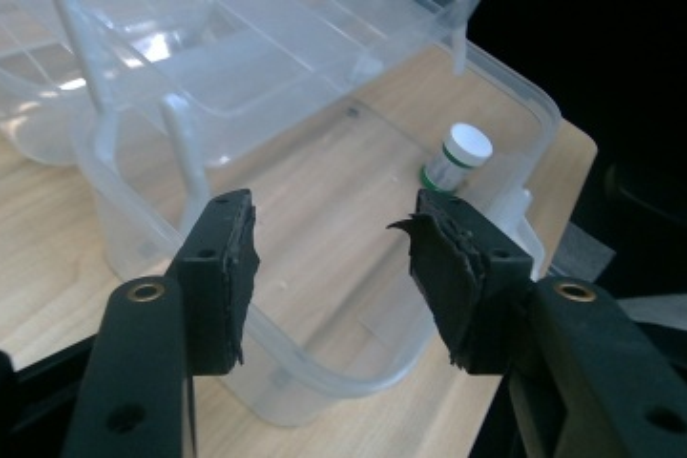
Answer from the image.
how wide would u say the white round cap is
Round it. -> About 0.04 m
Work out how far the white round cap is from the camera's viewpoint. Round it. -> About 0.35 m
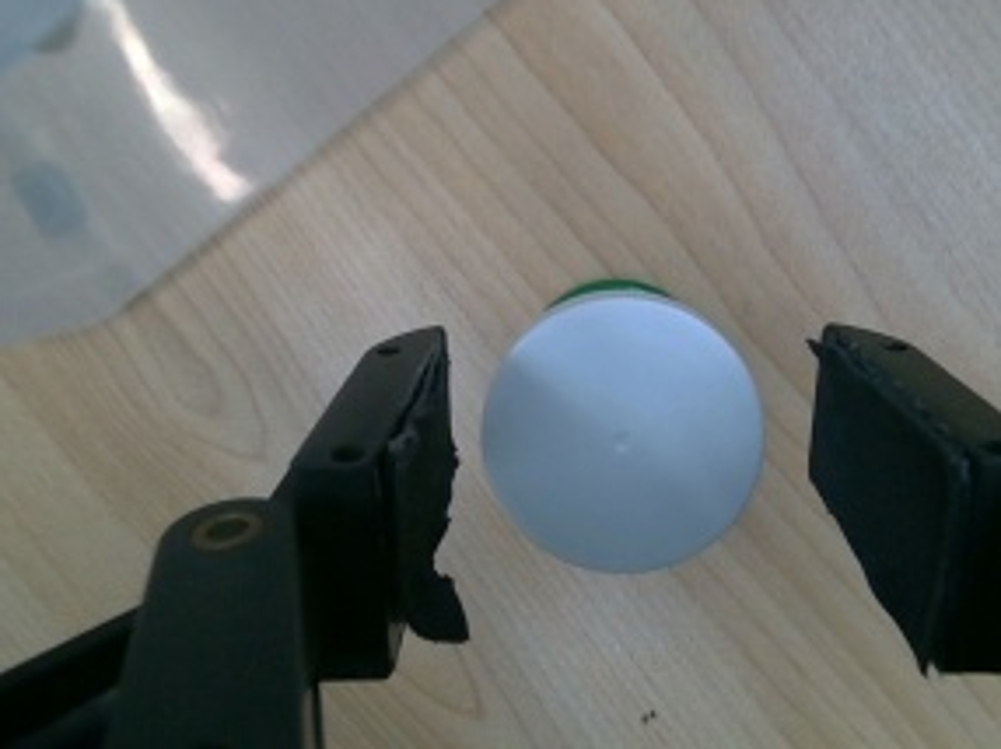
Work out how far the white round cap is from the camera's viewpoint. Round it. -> About 0.11 m
